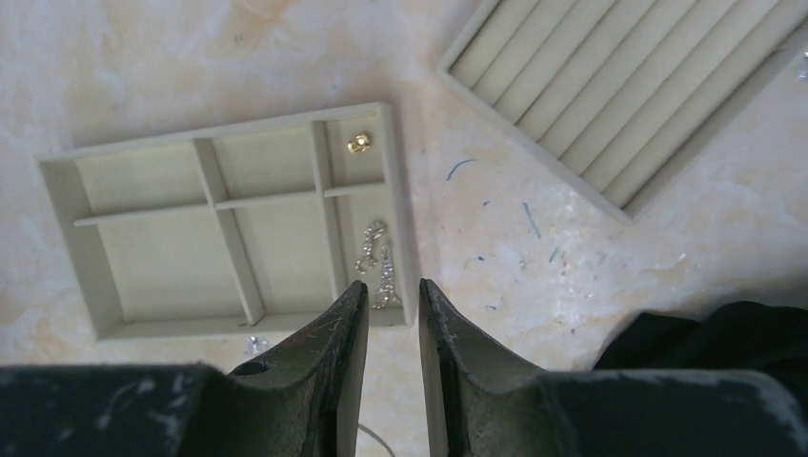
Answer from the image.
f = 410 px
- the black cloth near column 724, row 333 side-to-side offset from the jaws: Right by 184mm
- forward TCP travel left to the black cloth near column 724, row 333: 22mm
